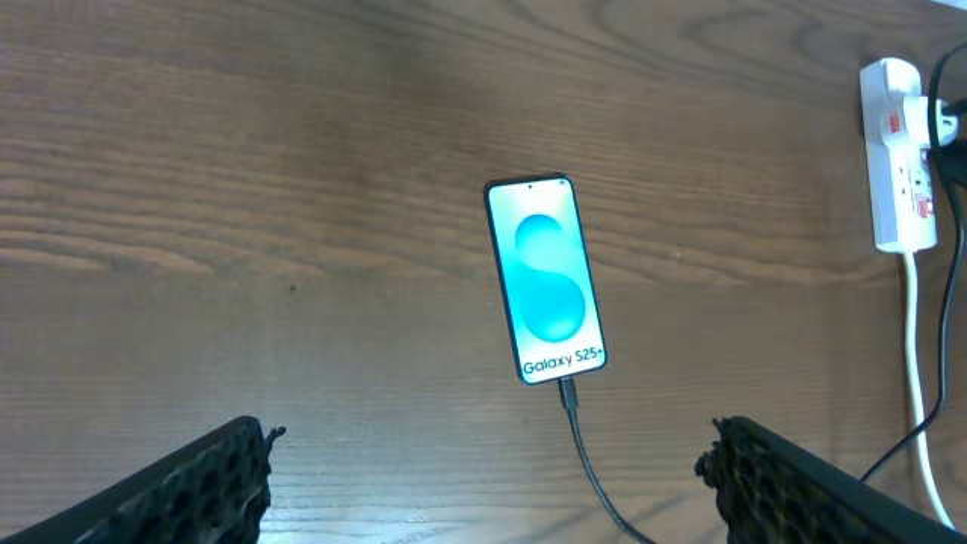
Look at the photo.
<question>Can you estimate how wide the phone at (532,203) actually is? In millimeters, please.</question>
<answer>approximately 75 millimeters</answer>
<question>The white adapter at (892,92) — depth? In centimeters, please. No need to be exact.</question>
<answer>approximately 50 centimeters</answer>
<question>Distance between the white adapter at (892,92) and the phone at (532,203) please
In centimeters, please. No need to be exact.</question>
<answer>approximately 42 centimeters</answer>
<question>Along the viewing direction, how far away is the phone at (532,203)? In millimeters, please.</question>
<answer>approximately 391 millimeters</answer>
